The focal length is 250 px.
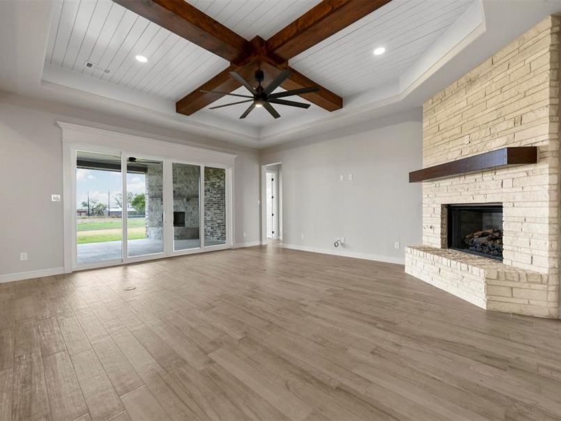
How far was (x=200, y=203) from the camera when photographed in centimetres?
628

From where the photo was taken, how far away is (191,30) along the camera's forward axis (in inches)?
106

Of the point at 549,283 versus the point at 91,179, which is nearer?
the point at 549,283

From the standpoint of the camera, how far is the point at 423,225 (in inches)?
177

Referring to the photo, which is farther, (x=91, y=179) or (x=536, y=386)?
(x=91, y=179)

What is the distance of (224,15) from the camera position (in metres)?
2.77

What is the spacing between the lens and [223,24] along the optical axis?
2.92 meters

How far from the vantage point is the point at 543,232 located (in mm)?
2640

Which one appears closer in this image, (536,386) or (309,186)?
(536,386)

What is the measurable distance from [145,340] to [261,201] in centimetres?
585

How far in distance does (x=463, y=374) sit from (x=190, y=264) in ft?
14.5

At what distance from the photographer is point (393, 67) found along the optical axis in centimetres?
402

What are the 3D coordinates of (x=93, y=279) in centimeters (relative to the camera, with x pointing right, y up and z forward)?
(-302, -111, 383)

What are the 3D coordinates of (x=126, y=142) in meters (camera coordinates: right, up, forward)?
(-3.19, 1.39, 4.94)

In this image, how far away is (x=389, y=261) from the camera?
16.6 feet

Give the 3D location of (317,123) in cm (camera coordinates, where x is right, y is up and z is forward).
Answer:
(80, 194, 557)

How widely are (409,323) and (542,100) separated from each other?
104 inches

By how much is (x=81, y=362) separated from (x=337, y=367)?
186 centimetres

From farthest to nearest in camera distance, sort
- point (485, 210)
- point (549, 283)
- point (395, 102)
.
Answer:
point (395, 102), point (485, 210), point (549, 283)

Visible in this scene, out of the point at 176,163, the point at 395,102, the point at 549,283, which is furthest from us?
the point at 176,163

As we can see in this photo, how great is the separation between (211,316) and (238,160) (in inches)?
209

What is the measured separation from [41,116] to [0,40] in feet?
5.91

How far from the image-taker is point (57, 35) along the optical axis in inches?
116
